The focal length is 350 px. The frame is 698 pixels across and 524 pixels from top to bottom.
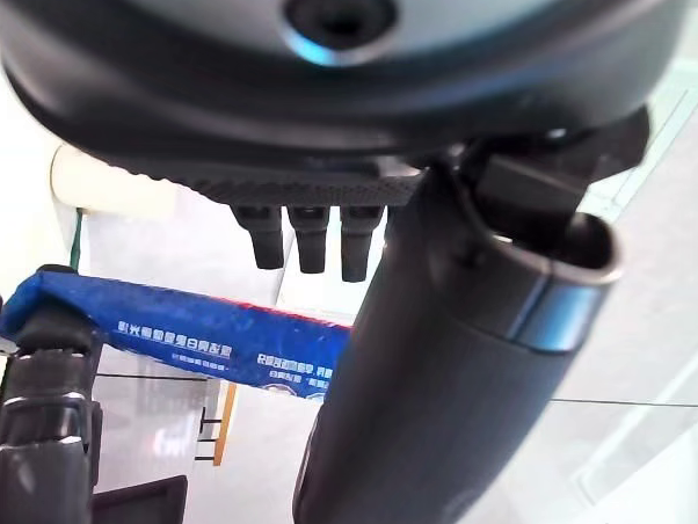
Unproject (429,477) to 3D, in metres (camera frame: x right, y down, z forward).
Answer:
(0.016, 0.042, 0.067)

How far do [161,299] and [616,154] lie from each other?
0.158 m

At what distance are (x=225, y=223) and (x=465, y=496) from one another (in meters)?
0.558

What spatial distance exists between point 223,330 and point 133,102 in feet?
0.379

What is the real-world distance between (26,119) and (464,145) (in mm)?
470

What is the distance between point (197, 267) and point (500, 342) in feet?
2.018

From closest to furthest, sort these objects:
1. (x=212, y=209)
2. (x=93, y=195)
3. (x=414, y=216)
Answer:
(x=414, y=216) < (x=93, y=195) < (x=212, y=209)

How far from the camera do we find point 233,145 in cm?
5.4

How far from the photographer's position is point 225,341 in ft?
0.488

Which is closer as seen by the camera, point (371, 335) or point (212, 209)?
point (371, 335)

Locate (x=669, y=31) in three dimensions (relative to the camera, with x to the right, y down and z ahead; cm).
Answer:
(3.8, -2.7, 4.4)

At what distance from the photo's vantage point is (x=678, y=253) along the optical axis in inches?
28.68

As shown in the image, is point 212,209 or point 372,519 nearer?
point 372,519

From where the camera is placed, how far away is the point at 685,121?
58.8 centimetres

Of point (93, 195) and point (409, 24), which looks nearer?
point (409, 24)

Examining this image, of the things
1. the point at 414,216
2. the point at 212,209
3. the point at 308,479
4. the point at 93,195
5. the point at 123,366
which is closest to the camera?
the point at 414,216

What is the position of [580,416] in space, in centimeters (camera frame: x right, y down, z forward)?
(60.7, 40.8, 92.1)

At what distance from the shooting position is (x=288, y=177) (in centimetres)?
6.2

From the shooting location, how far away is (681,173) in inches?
25.00

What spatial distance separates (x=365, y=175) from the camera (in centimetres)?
6.3

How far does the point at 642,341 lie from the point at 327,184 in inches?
42.53

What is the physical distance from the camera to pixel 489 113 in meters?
0.048

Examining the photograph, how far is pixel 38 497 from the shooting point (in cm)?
10.1
